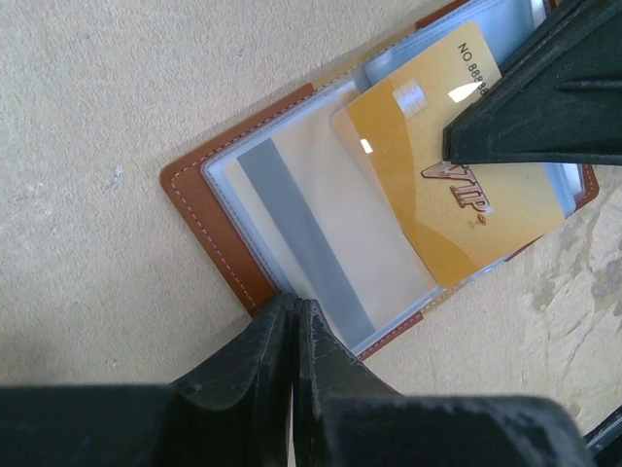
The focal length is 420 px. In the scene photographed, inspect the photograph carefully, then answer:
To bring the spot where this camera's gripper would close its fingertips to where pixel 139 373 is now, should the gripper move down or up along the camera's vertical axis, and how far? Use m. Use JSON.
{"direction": "down", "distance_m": 0.022}

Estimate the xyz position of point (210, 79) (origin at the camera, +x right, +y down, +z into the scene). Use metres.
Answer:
(-0.031, -0.048, 0.131)

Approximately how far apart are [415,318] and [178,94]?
12.3cm

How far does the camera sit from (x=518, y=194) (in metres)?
0.152

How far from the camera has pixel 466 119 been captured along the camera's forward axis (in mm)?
134

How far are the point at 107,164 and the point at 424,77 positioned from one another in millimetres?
105

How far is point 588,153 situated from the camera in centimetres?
12.8

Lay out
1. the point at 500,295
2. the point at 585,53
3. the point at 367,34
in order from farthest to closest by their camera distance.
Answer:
the point at 500,295
the point at 367,34
the point at 585,53

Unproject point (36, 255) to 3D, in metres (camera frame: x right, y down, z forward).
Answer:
(-0.082, 0.007, 0.125)

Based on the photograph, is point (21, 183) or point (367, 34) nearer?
point (21, 183)

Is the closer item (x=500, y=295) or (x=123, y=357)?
(x=123, y=357)

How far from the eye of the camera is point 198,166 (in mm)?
133

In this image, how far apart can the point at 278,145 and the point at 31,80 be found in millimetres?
71

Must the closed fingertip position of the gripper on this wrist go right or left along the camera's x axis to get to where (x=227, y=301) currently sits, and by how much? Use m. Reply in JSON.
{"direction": "left", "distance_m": 0.024}

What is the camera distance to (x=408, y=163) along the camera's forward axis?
14.6 cm

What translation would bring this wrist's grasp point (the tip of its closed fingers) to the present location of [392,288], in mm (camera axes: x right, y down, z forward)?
(37, -4, 12)

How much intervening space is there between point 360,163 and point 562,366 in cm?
16.6

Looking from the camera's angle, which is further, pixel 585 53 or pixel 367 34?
pixel 367 34

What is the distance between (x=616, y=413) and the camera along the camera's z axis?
24.3 cm

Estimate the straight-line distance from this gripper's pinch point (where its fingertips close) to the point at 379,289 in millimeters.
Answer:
34

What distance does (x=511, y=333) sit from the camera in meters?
0.199

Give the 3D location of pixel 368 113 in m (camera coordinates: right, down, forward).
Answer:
(0.019, -0.040, 0.140)

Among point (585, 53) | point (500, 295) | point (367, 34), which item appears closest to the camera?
point (585, 53)

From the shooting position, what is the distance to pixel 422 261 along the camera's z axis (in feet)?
0.527

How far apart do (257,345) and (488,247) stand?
0.103 meters

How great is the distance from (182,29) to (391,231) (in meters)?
0.095

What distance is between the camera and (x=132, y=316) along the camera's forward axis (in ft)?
0.452
